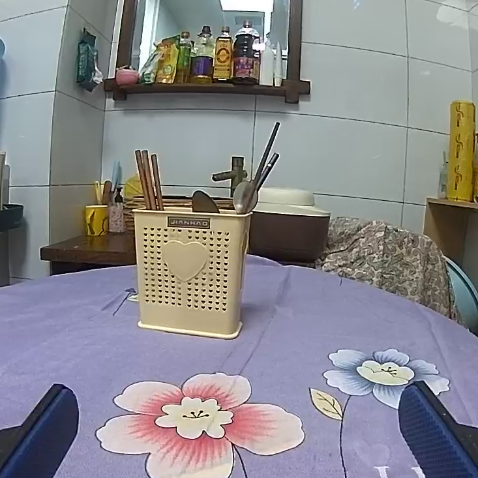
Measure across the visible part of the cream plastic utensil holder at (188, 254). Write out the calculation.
Real span ≈ 13.6 cm
Edge pixels: (136, 269), (243, 276)
Apparent span = √((243 - 136)² + (276 - 269)²) = 107 px
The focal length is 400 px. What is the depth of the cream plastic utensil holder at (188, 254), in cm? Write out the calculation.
Depth = focal length × real span / apparent span = 400 × 13.6 / 107 = 50.8 cm
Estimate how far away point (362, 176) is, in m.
1.449
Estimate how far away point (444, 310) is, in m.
1.041
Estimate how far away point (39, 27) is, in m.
1.009
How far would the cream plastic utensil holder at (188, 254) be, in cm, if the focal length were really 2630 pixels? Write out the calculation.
Depth = focal length × real span / apparent span = 2630 × 13.6 / 107 = 334.3 cm
